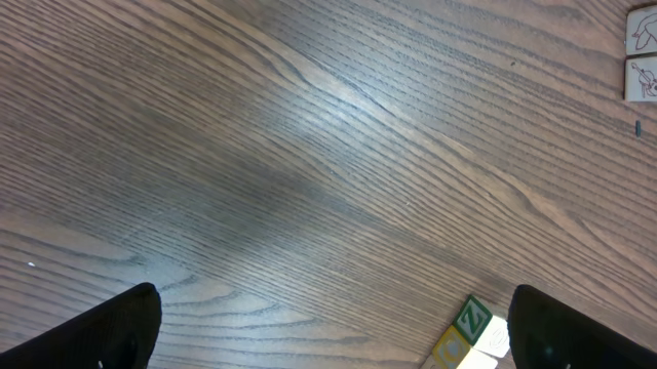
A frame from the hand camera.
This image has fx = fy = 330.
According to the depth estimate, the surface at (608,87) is 9.7 inches from the camera.
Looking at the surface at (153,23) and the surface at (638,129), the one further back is the surface at (638,129).
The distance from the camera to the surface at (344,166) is 8.9 inches.
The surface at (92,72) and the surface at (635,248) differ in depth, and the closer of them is the surface at (92,72).
